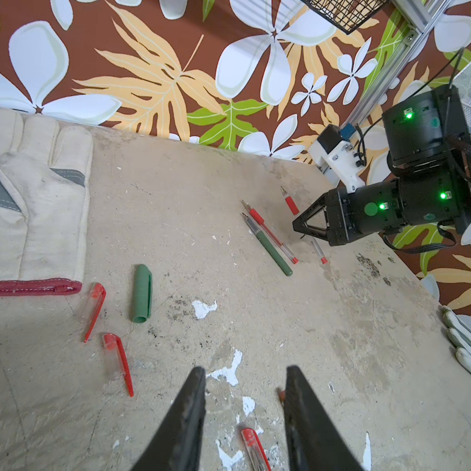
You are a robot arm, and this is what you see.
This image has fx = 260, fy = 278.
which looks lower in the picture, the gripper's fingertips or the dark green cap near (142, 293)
the gripper's fingertips
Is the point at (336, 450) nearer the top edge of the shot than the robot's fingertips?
no
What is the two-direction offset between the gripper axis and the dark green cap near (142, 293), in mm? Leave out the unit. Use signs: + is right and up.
-100, -77
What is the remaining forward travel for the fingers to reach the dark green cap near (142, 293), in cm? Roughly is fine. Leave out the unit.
14
